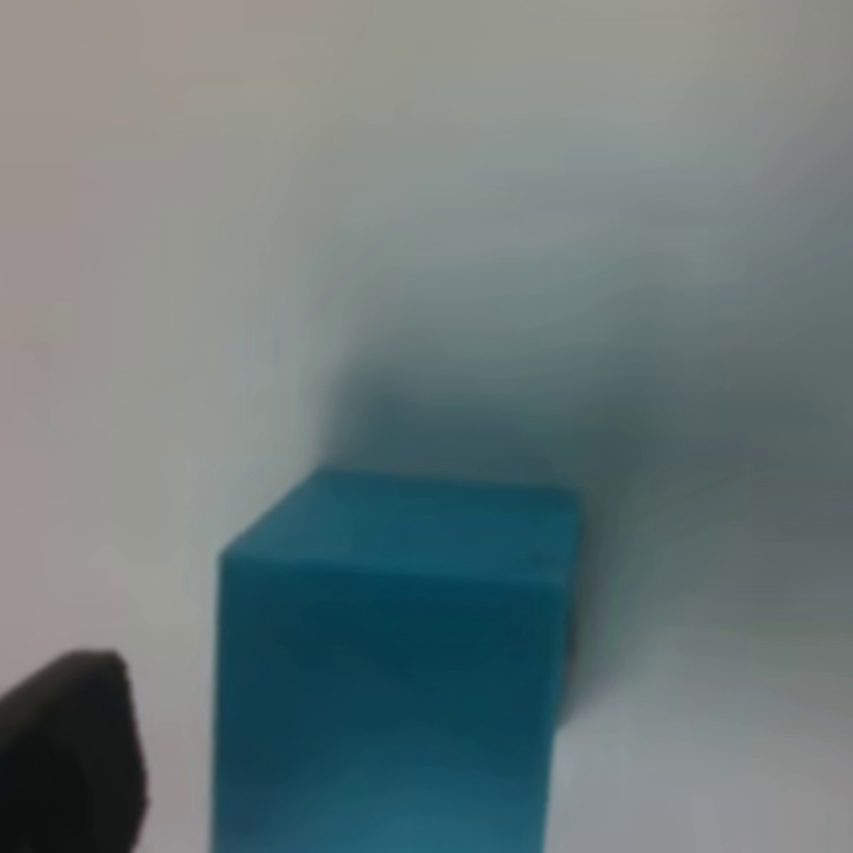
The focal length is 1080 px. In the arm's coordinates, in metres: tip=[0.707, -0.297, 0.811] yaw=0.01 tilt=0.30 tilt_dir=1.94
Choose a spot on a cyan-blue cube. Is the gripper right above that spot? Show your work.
Cyan-blue cube: at (393, 660)
Going straight down, the gripper lands at: (552, 697)
Gap right in the picture ≈ -0.017 m
Gap up in the picture ≈ 0.004 m
Picture right, in the arm's axes = (cos(yaw), sin(yaw)) = (cos(0.01), sin(0.01)) = (1.000, 0.010)
Picture up, in the arm's axes = (-sin(yaw), cos(yaw)) = (-0.010, 1.000)
Move = gap right × picture right + gap up × picture up = -0.017 × (1.000, 0.010) + 0.004 × (-0.010, 1.000) = (-0.017, 0.004) m
Target = tip + move = (0.707, -0.297) + (-0.017, 0.004) = (0.690, -0.293) m
Length of the move = √((-0.017)² + 0.004²) = 0.017 m
Lined up (within 0.02 m)? 0.017 < 0.02, so yes
